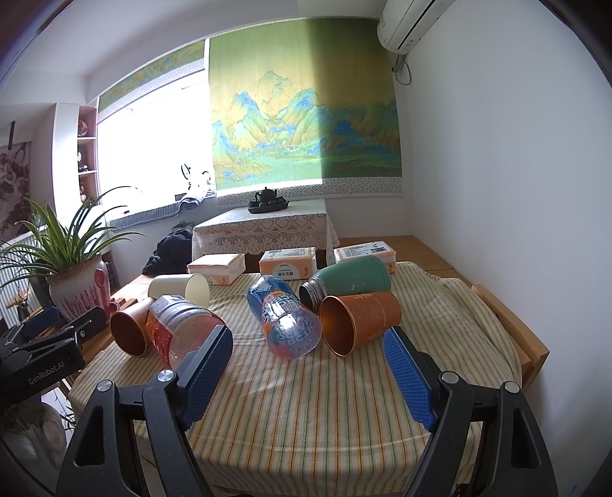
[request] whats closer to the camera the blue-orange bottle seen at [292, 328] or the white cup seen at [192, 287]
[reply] The blue-orange bottle.
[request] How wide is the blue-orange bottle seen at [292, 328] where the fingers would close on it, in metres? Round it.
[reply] 0.06 metres.
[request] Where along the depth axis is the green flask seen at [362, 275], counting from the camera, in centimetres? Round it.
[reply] 32 centimetres.
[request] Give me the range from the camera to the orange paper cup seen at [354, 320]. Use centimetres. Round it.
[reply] 23 centimetres.
